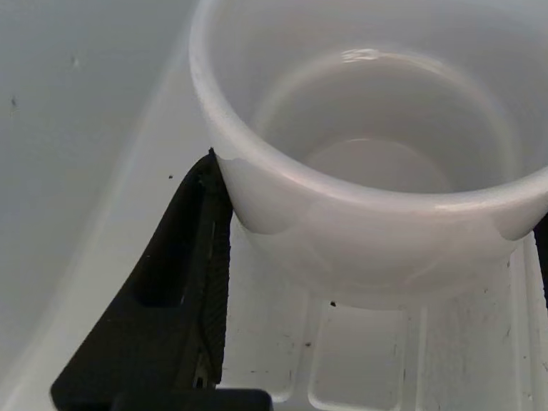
[request] Which of the two, the spot at column 487, row 43 or the spot at column 366, row 120, is further from the camera?
[reply] spot at column 366, row 120
[request] Which is closer: the spot at column 449, row 13, the spot at column 349, row 115?
[reply] spot at column 449, row 13
[request] How far is it from the spot at column 487, row 43 over to the spot at column 366, row 120? (in metres) Leave out the unit.
[reply] 0.043
